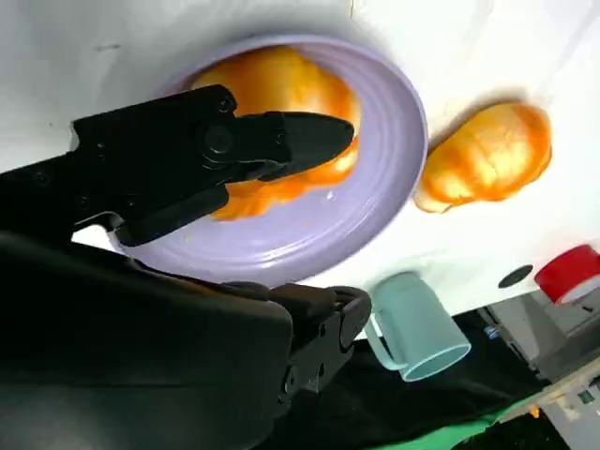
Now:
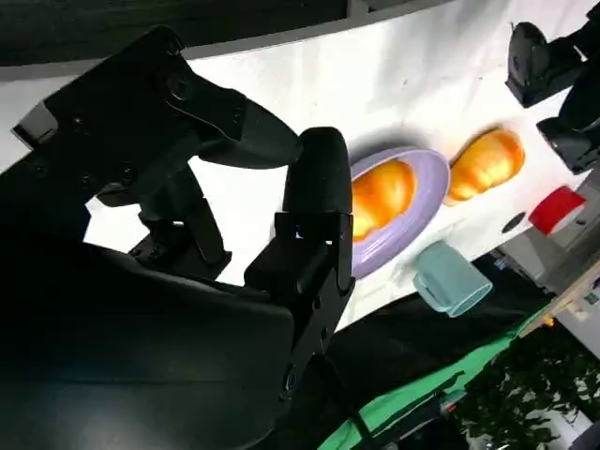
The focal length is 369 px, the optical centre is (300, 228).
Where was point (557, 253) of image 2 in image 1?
[556, 336]
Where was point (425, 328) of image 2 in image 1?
[386, 388]
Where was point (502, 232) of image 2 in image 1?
[499, 286]
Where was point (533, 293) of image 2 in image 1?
[523, 376]
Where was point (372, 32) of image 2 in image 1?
out of view
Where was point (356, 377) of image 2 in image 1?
[287, 430]
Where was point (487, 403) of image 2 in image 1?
out of view
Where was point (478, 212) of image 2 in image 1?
[471, 245]
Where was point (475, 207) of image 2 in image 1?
[468, 236]
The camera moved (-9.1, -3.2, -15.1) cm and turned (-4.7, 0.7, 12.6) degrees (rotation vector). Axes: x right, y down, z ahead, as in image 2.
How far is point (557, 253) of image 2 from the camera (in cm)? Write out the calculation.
In image 1: (556, 336)
Lens distortion: small
Corrected for the turn = (556, 336) rotated by (4.7, -0.7, -12.6) degrees = (560, 247)
Disparity in y = 247 - 253 = -6 px, too small to triangulate
Estimated depth: about 201.3 cm
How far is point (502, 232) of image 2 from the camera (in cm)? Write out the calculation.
In image 1: (499, 286)
Lens distortion: small
Corrected for the turn = (499, 286) rotated by (4.7, -0.7, -12.6) degrees = (497, 212)
Disparity in y = 212 - 232 = -20 px
Pixels from centre = 212 - 228 = -16 px
Depth = (focal length * move down - pixels from centre * move ahead) / disparity = (369 * (-3.2) - (-16) * (-15.1)) / (-20) = (-1180.8 - 241.6) / (-20) = -1422.4 / (-20) = 71.1 cm
